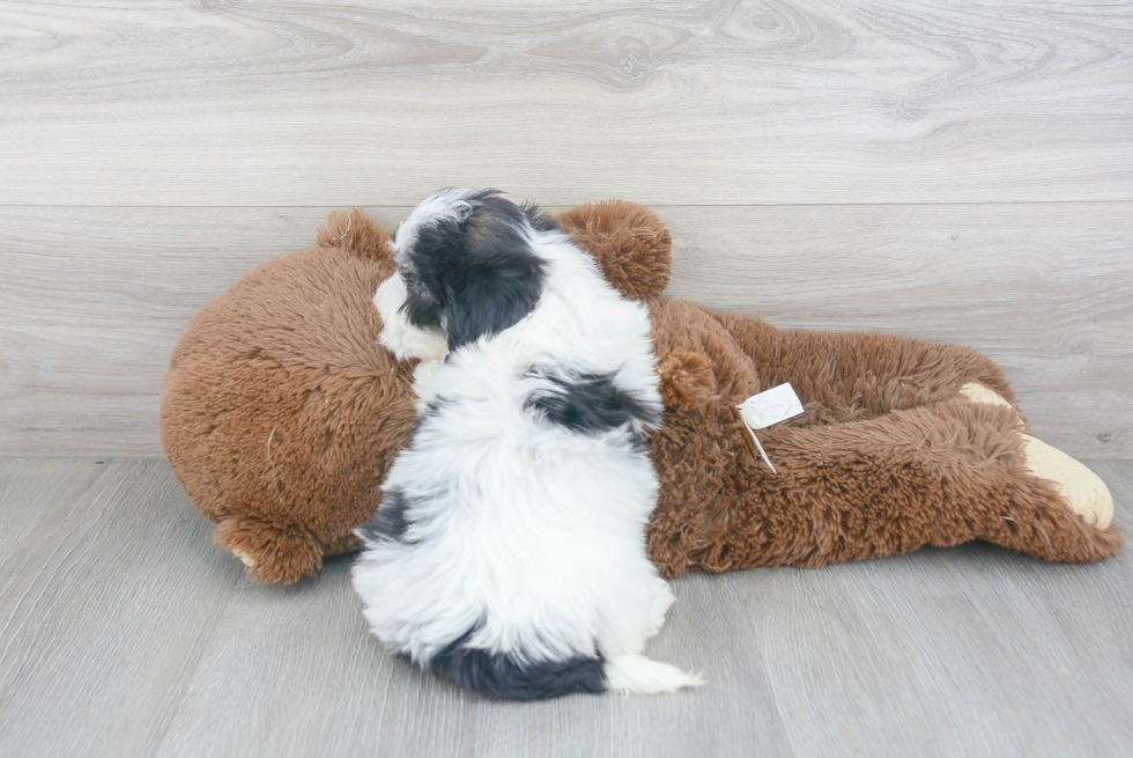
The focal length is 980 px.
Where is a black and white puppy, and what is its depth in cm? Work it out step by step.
Pixel: (517, 461)
Endpoints: (493, 190), (538, 697)
Apparent size = sqrt((538 - 493)^2 + (697 - 190)^2) = 509 px
Real size: about 26.6 cm
Distance from the camera = focal length * real size / apparent size = 980 * 26.6 / 509 = 51.2 cm
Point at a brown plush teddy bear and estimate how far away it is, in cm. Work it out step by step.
Pixel: (827, 499)
Endpoints: (168, 381), (1104, 485)
Apparent size = sqrt((1104 - 168)^2 + (485 - 381)^2) = 942 px
Real size: about 56.1 cm
Distance from the camera = focal length * real size / apparent size = 980 * 56.1 / 942 = 58.4 cm
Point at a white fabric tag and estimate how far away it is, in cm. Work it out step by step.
Pixel: (769, 412)
Endpoints: (753, 440), (789, 382)
Apparent size = sqrt((789 - 753)^2 + (440 - 382)^2) = 68 px
Real size: about 4.1 cm
Distance from the camera = focal length * real size / apparent size = 980 * 4.1 / 68 = 59.1 cm
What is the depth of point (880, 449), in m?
0.580
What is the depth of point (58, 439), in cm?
74.1
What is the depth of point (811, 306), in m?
0.685
